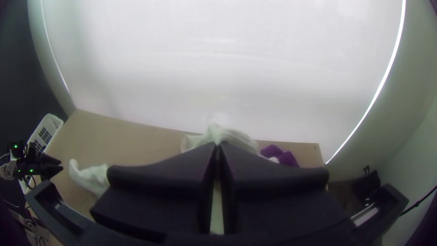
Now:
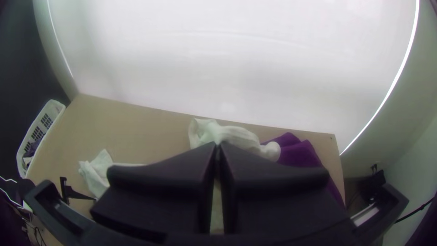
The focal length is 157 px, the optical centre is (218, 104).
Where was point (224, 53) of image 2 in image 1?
[211, 74]
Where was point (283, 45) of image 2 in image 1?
[266, 65]
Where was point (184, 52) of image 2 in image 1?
[175, 73]
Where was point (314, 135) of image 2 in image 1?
[298, 145]
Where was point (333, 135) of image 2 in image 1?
[317, 144]
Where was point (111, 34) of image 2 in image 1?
[106, 54]
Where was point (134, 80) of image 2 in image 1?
[129, 98]
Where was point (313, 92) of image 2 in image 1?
[297, 106]
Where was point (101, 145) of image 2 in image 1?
[99, 158]
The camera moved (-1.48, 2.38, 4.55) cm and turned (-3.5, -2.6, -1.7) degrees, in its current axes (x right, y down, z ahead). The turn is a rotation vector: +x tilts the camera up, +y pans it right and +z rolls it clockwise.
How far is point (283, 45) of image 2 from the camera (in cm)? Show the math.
In image 1: (266, 65)
Lens distortion: too large to triangulate
Depth by eye ≈ 39.4 cm
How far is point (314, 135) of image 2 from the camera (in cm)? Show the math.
In image 1: (298, 145)
Lens distortion: too large to triangulate
Depth by eye ≈ 43.0 cm
